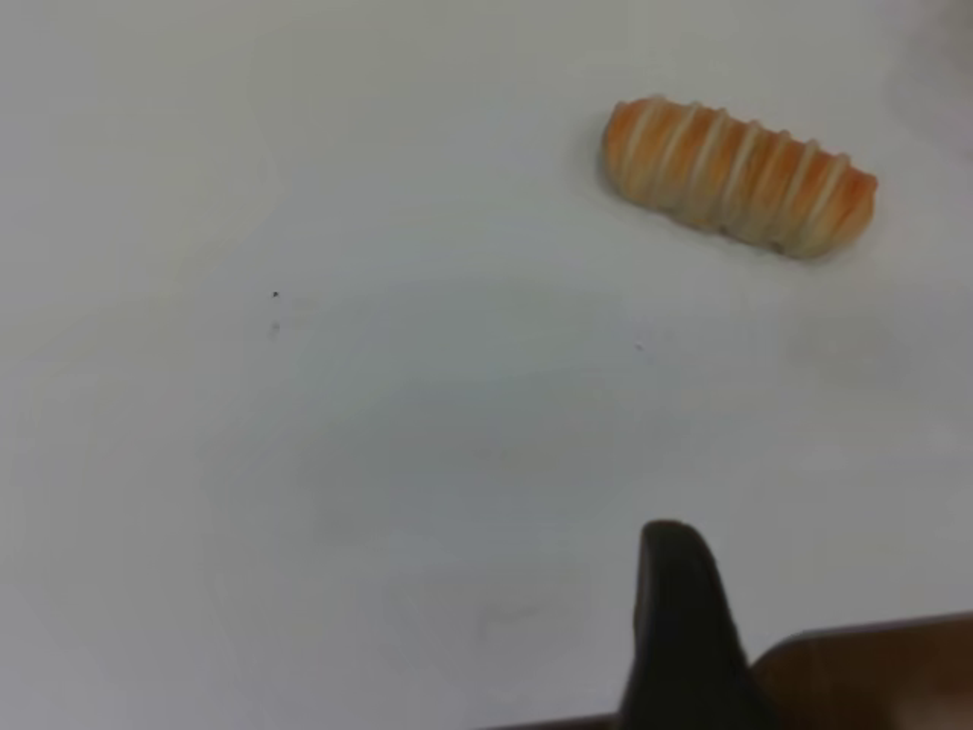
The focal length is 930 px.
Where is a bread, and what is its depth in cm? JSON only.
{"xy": [701, 166], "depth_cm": 45.0}
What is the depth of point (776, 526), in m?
0.398
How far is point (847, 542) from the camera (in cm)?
39.4
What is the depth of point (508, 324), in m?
0.454
